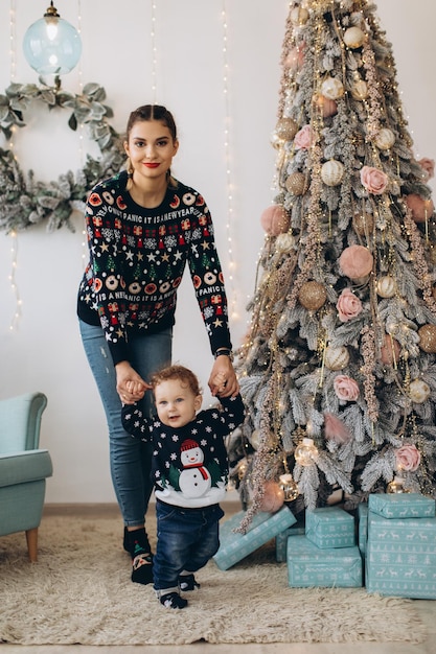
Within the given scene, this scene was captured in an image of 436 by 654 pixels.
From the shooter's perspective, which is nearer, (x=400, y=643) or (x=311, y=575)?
(x=400, y=643)

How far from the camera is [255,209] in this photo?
10.6ft

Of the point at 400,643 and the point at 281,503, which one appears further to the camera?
the point at 281,503

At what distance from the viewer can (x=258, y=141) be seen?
10.5 ft

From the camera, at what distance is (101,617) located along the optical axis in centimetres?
198

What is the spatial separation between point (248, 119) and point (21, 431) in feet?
5.15

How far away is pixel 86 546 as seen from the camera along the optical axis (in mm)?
2689

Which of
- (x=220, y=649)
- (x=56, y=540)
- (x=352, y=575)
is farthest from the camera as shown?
(x=56, y=540)

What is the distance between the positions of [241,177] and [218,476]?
1547 mm

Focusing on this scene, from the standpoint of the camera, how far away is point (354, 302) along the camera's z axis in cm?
233

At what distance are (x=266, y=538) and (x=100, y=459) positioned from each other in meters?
1.15

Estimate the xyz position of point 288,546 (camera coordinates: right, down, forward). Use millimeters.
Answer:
(206, 647, 2258)

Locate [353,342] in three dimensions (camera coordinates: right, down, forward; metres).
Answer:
(0.42, 0.05, 2.35)

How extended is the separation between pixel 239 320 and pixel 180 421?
1.25 meters

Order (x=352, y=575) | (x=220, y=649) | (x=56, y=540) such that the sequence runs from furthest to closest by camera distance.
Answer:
(x=56, y=540) > (x=352, y=575) > (x=220, y=649)

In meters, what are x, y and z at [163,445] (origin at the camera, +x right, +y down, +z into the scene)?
(-0.15, 0.32, 2.06)

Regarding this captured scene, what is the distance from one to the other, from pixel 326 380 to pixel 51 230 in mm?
1409

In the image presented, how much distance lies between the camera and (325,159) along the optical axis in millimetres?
2422

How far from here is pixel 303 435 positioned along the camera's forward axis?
239cm

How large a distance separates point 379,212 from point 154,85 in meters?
1.31

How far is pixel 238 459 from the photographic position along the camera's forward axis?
8.56 feet

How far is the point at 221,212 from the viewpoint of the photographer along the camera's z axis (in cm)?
323

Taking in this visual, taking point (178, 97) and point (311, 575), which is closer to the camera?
point (311, 575)
